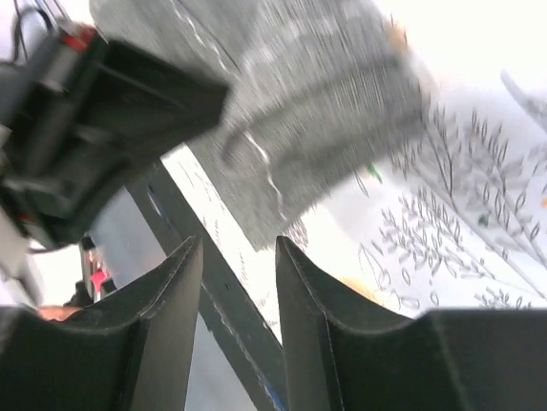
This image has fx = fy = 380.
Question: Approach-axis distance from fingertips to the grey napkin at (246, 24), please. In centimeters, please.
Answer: ~11.4 cm.

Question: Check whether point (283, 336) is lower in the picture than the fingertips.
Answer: Yes.

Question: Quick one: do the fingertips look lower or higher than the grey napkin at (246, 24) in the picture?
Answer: Lower.

